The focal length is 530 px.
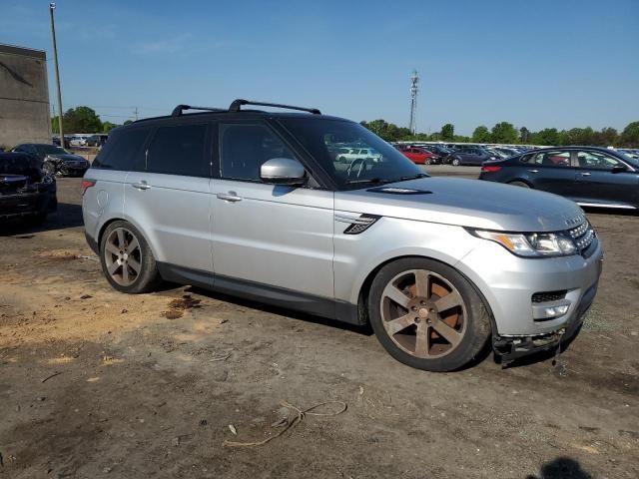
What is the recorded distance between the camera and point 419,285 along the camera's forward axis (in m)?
3.50

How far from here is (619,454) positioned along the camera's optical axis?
8.86 feet

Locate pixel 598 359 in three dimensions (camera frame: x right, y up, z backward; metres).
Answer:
(2.04, -0.88, -3.90)

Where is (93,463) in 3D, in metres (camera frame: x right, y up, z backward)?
(-1.10, -1.09, -2.60)

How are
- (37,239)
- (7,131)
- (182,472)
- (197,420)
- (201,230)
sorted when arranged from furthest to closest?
(7,131) > (37,239) > (201,230) > (197,420) > (182,472)

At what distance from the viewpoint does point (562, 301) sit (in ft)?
10.9

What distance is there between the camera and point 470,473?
8.29ft

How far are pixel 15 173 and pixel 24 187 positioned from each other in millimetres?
318

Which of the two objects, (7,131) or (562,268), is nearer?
(562,268)

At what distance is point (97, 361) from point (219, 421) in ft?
4.32

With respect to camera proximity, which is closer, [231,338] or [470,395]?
[470,395]

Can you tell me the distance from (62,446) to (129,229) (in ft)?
9.15

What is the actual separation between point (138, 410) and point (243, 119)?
2477mm

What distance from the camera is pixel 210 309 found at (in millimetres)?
4926

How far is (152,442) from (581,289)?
2.74 m

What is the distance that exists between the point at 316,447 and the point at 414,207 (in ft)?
5.33

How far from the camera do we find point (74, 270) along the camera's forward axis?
6406 mm

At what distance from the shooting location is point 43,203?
925cm

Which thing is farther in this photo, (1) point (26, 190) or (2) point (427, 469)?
(1) point (26, 190)

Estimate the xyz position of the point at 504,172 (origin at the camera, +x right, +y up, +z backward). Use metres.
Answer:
(4.49, 1.63, -12.93)

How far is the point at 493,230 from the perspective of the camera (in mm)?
3242

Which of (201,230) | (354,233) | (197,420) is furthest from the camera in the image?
(201,230)

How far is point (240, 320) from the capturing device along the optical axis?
462 centimetres
